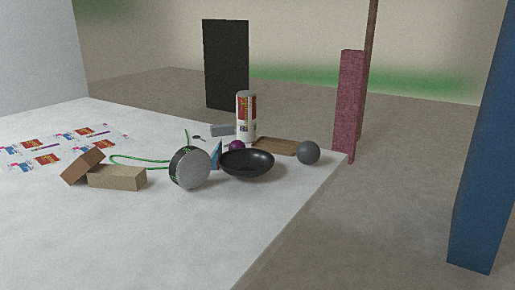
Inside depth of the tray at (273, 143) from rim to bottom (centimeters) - 0.8 cm
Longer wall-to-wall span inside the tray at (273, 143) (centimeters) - 11.6 cm
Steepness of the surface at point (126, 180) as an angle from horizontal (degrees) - 89°
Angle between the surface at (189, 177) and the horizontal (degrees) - 90°
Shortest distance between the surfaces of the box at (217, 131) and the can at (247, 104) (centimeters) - 2.8 cm
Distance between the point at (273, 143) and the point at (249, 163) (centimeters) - 14.9 cm
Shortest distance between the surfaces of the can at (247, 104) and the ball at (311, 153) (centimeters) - 15.2 cm
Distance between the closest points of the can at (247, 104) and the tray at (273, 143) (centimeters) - 0.7 cm
